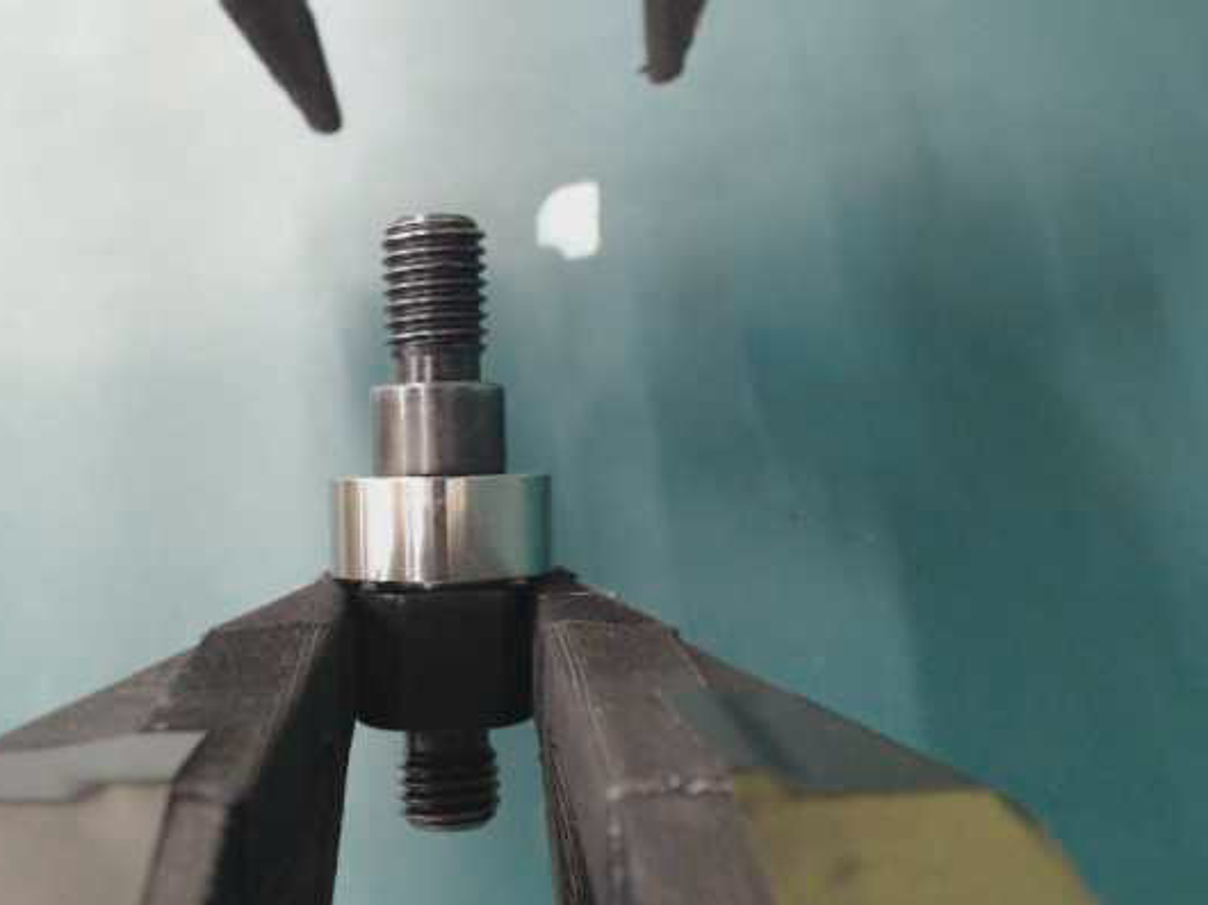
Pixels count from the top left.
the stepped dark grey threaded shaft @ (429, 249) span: 15 mm.
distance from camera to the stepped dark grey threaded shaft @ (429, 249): 136 mm.
